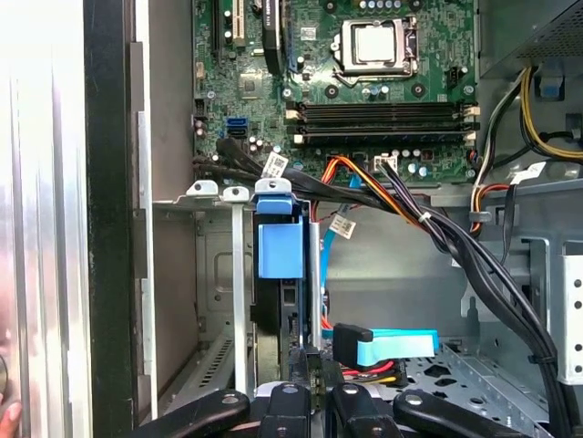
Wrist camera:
is the spot at column 553, row 244 closer than 400 millimetres to the camera yes
Is the spot at column 79, row 176 less than 200 millimetres from the camera? no
Guess how far the spot at column 55, row 218 is from the lens. Give it in millimeters. approx. 334 millimetres
what is distance of the spot at column 56, row 418 to the camera
Give it in millimeters. approx. 334 millimetres
does the camera sit more than 200 millimetres from the spot at column 350, row 305 yes
Say whether the spot at column 453, row 374 sits closer to the lens than the spot at column 5, row 310 does. yes
